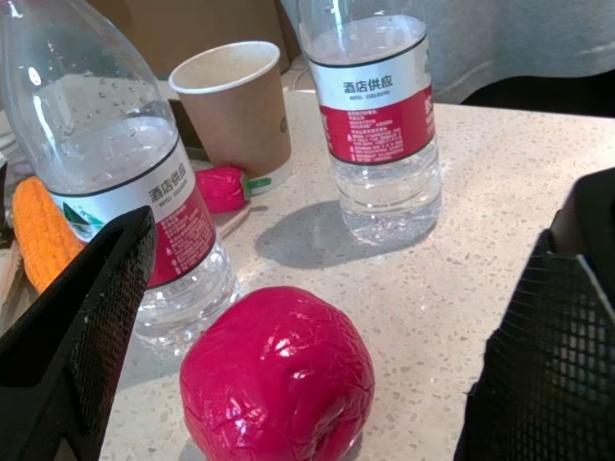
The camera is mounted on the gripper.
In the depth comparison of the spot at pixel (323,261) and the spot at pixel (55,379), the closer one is the spot at pixel (55,379).
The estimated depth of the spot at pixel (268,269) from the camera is 13 in.
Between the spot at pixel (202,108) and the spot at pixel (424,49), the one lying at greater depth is the spot at pixel (202,108).
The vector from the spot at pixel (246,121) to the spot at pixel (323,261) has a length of 4 in.
